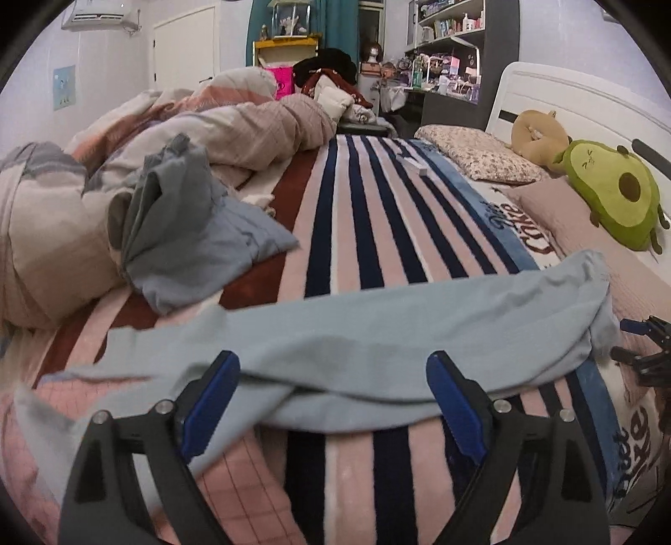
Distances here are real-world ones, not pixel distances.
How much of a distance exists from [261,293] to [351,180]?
1.409 ft

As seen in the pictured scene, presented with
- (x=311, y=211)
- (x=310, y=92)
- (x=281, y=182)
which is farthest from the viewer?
(x=310, y=92)

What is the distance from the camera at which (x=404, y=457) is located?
175 mm

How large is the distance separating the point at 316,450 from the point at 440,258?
1.086 feet

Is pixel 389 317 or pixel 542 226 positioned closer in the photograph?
pixel 389 317

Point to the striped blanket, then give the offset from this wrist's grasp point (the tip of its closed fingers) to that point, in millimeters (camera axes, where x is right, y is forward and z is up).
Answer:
(369, 234), offset (62, 298, 116)

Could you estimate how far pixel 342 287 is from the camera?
33.0 centimetres

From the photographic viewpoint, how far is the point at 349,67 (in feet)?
4.67

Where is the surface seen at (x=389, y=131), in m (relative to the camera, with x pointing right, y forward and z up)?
(0.413, 1.619, 1.109)

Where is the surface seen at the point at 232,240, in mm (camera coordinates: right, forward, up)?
(-141, 339, 59)

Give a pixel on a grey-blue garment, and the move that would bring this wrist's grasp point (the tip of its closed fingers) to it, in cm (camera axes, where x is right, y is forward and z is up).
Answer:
(184, 234), offset (-21.3, 18.9, 10.3)

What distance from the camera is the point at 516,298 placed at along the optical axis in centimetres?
31.1

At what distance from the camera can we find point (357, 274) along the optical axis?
35.1 centimetres

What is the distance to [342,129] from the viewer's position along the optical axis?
1571mm

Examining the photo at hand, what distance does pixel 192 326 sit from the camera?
22.8cm

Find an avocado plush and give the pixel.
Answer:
(617, 196)

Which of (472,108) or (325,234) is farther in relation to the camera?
(472,108)

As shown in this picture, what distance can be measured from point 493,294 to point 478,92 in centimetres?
137.5

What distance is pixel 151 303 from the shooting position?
0.25 metres

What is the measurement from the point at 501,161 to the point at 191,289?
94.8cm

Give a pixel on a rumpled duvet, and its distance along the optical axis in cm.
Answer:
[209, 130], 41.9 cm
